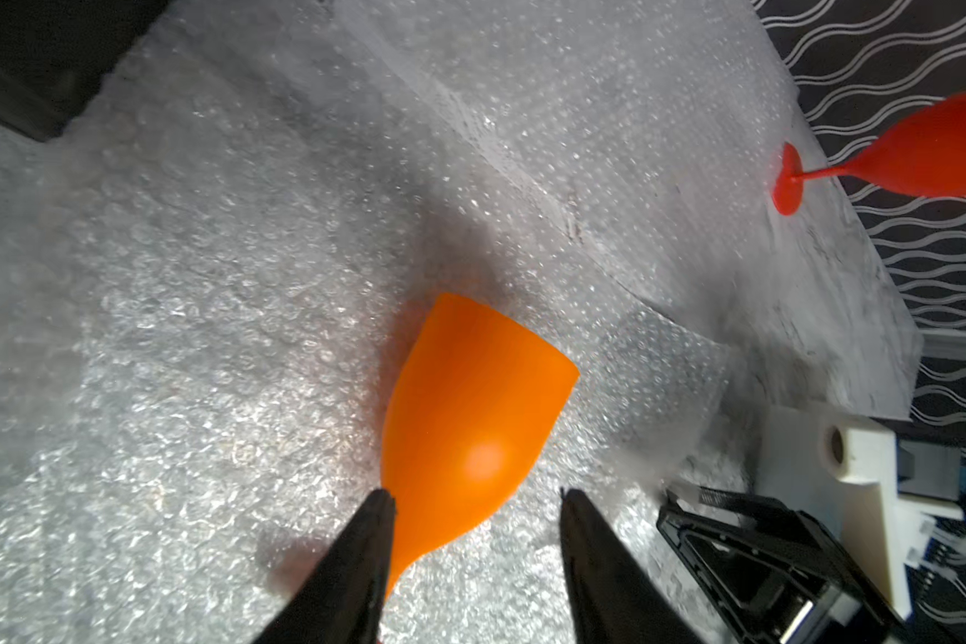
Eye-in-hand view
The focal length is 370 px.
In the photo, does the bubble wrap sheet near (x=327, y=155) appear to the left of the hand? Return a boolean.
True
In the wrist cam view, is the bubble wrap sheet near (x=327, y=155) up or down from where the gripper points, and by how much in m? Use signs: + is up.
0.065
Along the gripper's axis, how far is the bubble wrap sheet near (x=327, y=155) ahead of the jaws in m?
0.143
